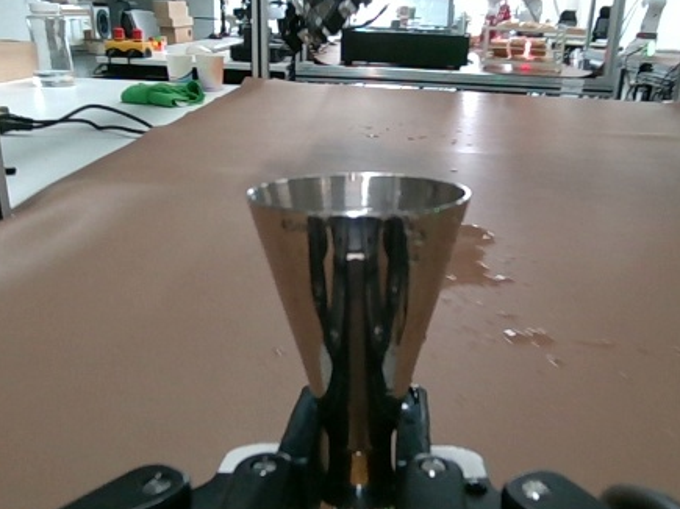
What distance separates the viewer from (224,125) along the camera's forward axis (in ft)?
3.49

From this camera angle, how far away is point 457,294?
0.47 m

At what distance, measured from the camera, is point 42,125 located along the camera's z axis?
3.371 feet

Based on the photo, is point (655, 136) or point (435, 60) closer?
point (655, 136)

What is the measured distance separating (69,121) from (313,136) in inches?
16.64

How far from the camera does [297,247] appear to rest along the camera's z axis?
115mm

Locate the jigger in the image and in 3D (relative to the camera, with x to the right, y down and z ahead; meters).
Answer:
(358, 286), at (0.004, 0.006, 0.114)

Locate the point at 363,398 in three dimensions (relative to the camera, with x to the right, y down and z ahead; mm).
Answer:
(5, 29, 126)

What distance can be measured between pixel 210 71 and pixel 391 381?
61.78 inches

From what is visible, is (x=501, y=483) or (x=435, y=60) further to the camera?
(x=435, y=60)

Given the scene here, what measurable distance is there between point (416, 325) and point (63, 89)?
1566mm

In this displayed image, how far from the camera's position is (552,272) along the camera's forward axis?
507 millimetres

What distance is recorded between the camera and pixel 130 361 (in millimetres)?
379

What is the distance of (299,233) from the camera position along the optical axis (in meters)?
0.11

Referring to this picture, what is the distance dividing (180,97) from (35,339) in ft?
3.29

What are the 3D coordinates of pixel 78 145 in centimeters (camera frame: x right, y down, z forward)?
(-38.5, -16.3, 92.8)

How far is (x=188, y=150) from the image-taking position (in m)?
0.89
